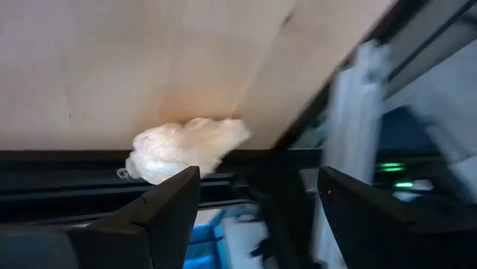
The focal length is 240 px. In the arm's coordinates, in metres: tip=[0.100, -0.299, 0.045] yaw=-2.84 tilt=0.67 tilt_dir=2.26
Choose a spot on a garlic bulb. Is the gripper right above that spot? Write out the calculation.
Garlic bulb: pixel (186, 149)
Spot straight below the gripper: (227, 86)
Offset right in the picture ≈ -0.032 m
Offset up in the picture ≈ -0.014 m
Picture right, in the arm's axes = (cos(yaw), sin(yaw)) = (cos(-2.84), sin(-2.84)) = (-0.955, -0.297)
Picture up, in the arm's axes = (-sin(yaw), cos(yaw)) = (0.297, -0.955)
Move = offset right × picture right + offset up × picture up = -0.032 × (-0.955, -0.297) + (-0.014) × (0.297, -0.955) = (0.026, 0.023) m
New position = tip + move = (0.100, -0.299) + (0.026, 0.023) = (0.126, -0.276) m
Distance to move = √(0.026² + 0.023²) = 0.035 m
Lined up (within 0.02 m)? 0.035 ≥ 0.02, so no
